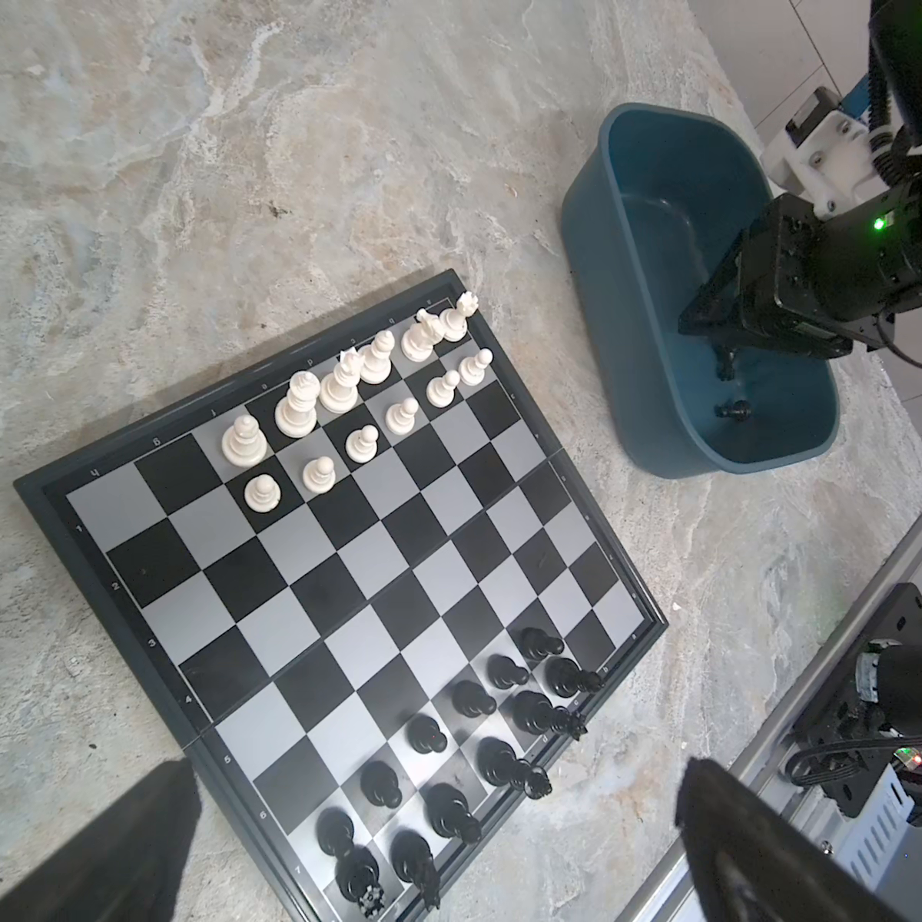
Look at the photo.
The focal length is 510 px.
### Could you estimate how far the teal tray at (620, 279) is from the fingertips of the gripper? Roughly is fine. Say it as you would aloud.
thirty-two centimetres

